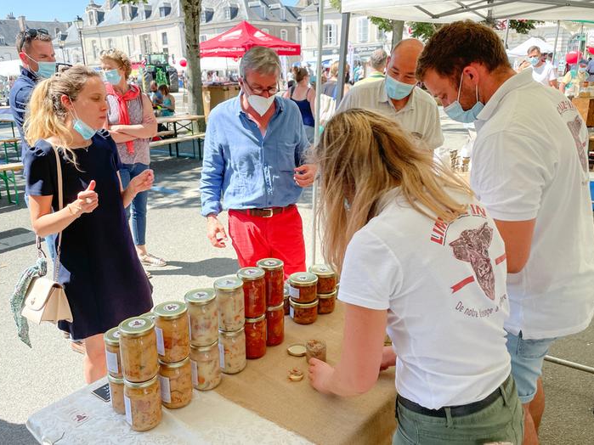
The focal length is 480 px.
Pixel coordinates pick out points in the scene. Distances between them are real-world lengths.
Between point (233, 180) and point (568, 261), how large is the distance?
1.65 m

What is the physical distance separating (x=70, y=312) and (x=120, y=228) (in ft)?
1.37

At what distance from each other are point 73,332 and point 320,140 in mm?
1484

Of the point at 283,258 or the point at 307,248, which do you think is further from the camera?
the point at 307,248

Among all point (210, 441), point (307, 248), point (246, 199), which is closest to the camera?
point (210, 441)

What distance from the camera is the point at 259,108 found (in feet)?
8.35

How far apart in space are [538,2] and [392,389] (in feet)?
10.1

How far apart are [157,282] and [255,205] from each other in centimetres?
205

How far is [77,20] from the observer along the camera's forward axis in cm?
2138

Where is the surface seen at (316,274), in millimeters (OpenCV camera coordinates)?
(77, 206, 1892)

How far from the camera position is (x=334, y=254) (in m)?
1.29

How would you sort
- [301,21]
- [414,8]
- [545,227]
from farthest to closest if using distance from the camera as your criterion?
[301,21] → [414,8] → [545,227]

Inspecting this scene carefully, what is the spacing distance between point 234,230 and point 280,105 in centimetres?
73

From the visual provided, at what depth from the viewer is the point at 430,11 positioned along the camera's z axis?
13.8 feet

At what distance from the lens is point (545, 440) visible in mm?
2454

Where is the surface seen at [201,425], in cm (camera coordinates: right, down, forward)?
(-25, 54, 127)

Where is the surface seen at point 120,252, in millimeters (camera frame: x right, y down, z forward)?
(-796, 136, 2148)

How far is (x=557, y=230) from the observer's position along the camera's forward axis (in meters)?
1.57

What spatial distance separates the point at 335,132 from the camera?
1.19 metres

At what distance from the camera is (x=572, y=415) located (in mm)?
2628

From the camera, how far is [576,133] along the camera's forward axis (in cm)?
163

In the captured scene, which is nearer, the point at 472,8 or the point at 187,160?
the point at 472,8
